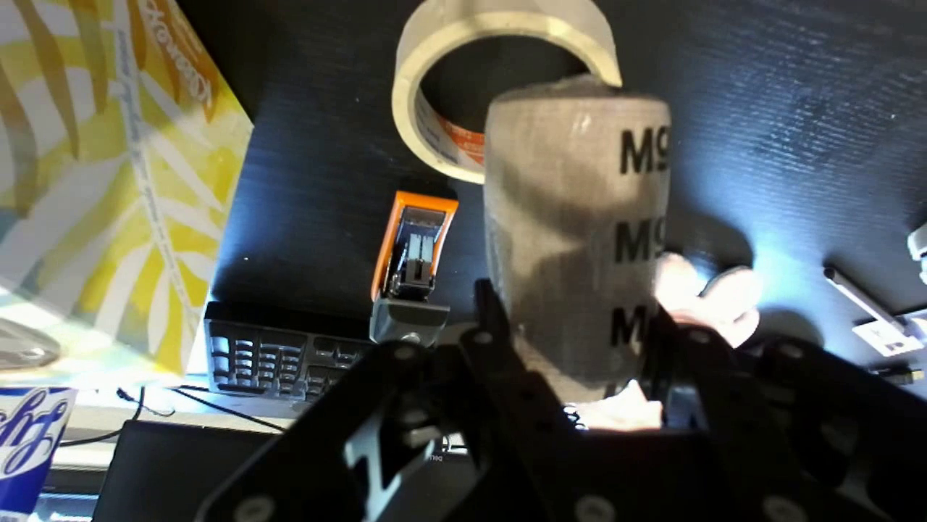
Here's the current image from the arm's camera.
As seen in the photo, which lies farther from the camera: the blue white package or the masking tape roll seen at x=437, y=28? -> The blue white package
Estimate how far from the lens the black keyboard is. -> 0.446 m
